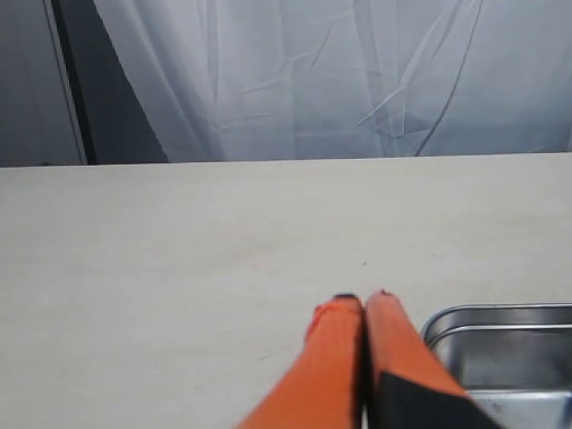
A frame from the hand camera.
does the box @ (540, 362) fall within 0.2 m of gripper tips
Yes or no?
No

